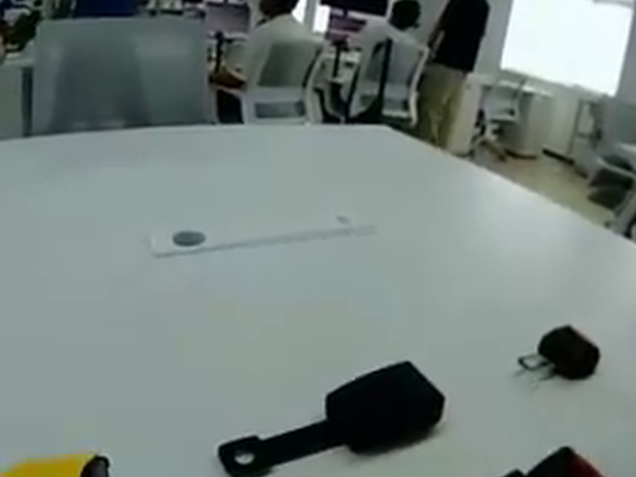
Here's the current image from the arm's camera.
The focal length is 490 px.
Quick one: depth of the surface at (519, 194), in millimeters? 878 millimeters.
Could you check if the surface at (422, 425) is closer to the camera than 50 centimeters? Yes.
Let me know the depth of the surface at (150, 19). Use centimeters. 108.5 centimeters.
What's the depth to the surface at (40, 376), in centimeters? 32.7 centimeters.
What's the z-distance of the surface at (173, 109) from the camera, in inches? 45.2 inches.
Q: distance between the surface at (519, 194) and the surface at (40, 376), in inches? 33.1 inches.
